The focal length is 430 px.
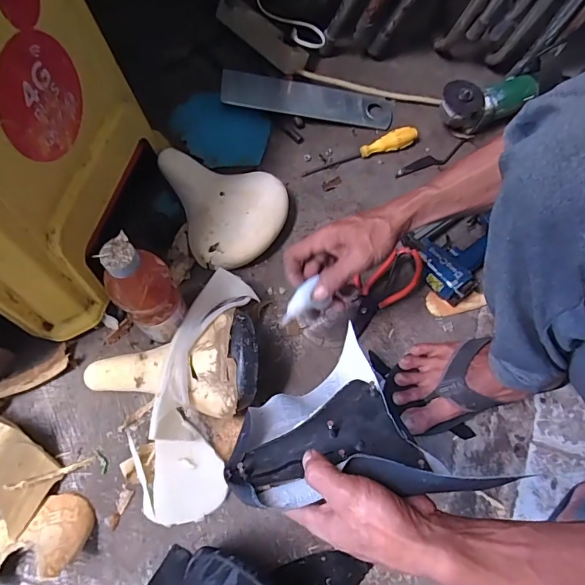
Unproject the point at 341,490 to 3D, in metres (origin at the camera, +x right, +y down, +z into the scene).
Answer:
(0.037, 0.149, 0.321)

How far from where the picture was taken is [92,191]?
0.51 meters

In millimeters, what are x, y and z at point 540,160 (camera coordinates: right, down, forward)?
(152, -81, 262)

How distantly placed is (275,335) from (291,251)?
195 mm

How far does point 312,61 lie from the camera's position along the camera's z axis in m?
0.81

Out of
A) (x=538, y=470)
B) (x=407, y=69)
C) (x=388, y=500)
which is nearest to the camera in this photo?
(x=388, y=500)

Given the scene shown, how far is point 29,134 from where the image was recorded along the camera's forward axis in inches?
16.42

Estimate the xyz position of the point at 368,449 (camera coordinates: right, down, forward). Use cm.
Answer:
(7.3, 15.0, 40.8)

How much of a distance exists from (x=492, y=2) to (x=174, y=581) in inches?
39.47

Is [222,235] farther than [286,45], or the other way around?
[286,45]

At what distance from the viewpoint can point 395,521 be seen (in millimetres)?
307

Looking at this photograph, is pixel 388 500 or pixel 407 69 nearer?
pixel 388 500

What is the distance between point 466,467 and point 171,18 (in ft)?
3.02

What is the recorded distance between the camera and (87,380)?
21.77 inches

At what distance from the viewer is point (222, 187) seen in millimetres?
639

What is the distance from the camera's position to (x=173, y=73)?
0.82m

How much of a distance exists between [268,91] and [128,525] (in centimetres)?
70.0

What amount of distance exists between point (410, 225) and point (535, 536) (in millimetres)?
298

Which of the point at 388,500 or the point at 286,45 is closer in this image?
the point at 388,500

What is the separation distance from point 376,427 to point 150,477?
0.965ft

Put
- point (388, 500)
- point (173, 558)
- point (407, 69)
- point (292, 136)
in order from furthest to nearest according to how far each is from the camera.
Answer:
point (407, 69)
point (292, 136)
point (173, 558)
point (388, 500)

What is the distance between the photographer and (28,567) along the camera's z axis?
49.7 centimetres

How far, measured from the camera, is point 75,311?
22.64 inches
